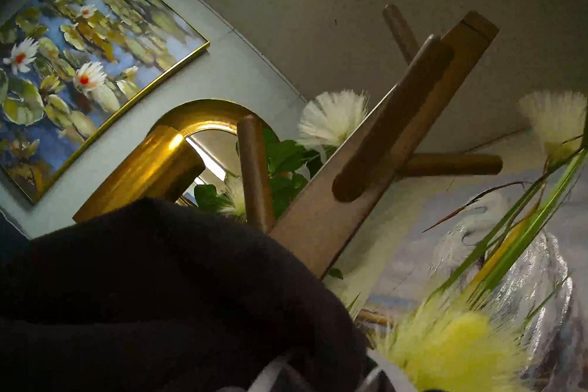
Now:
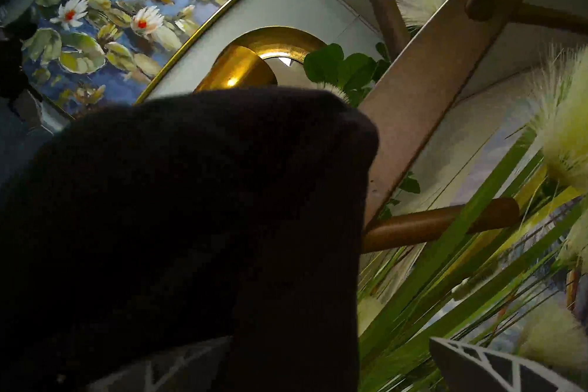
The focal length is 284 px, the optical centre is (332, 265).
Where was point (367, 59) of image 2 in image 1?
[300, 147]
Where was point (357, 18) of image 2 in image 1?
[298, 97]
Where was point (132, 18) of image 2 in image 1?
[75, 72]
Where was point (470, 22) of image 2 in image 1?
[337, 203]
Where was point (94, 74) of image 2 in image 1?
[31, 126]
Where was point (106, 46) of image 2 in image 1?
[46, 98]
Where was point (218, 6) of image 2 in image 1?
[162, 71]
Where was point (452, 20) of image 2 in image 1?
[316, 205]
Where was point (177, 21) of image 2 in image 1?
[119, 82]
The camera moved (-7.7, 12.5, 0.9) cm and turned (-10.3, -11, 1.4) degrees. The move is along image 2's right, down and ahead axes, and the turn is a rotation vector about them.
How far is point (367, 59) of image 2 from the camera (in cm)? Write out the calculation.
Match in image 1: (300, 147)
Lens distortion: too large to triangulate
Depth by eye ≈ 102.2 cm
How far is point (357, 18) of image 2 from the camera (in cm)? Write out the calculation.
Match in image 1: (298, 97)
Lens distortion: too large to triangulate
Depth by eye ≈ 145.5 cm
